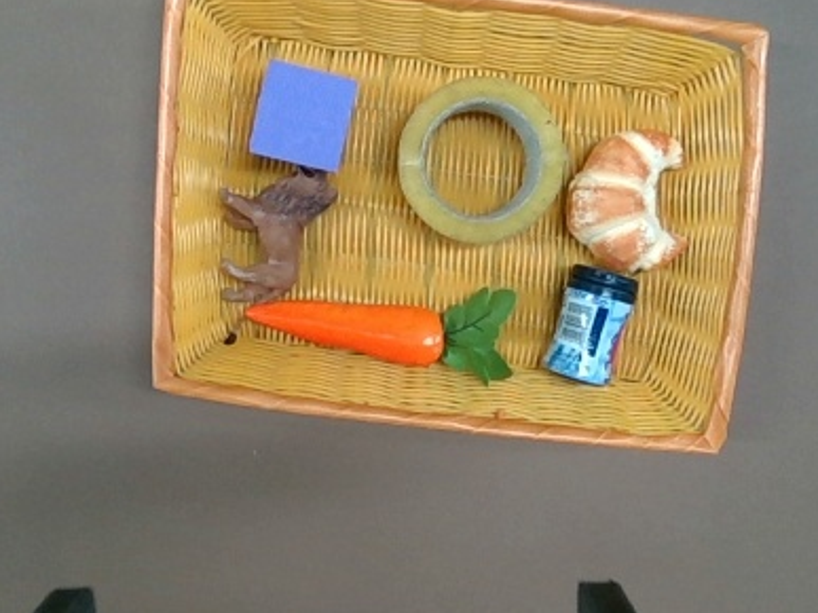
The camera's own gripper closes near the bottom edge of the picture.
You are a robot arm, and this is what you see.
1. Left or right: where is the purple cube at 301,125 relative to the jaws?
left
2. What's the offset between my fingertips and the croissant at 611,195, per axis of my own frame?
16.3 cm to the right, 8.4 cm up and 40.2 cm forward
3. The tape at 495,96 is the target. How far do I shift sideways and vertically to align?
8.3 cm to the right and 15.0 cm up
4. if the hand moves 30 cm straight ahead, does it still fall short of the tape at 495,96
yes
